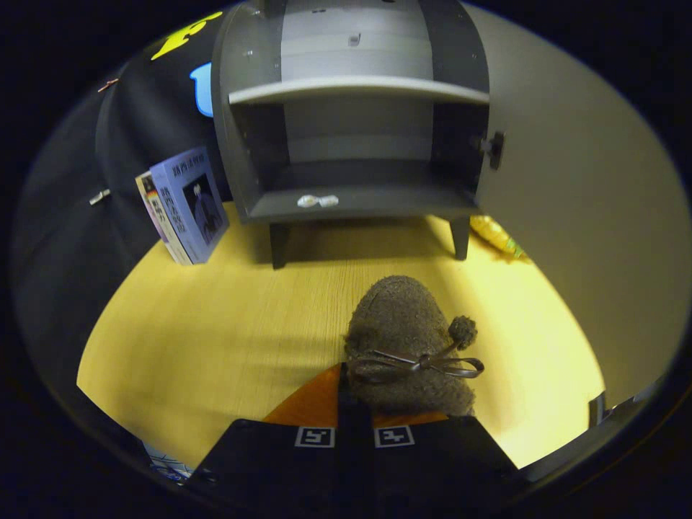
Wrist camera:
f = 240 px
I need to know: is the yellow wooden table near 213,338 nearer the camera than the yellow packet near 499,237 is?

Yes.

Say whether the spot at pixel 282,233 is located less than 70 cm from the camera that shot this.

Yes.

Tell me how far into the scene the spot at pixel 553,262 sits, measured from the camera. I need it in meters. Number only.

0.155

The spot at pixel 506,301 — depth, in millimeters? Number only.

287

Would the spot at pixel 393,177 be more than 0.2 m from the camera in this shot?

Yes.

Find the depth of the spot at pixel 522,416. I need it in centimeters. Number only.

14.5

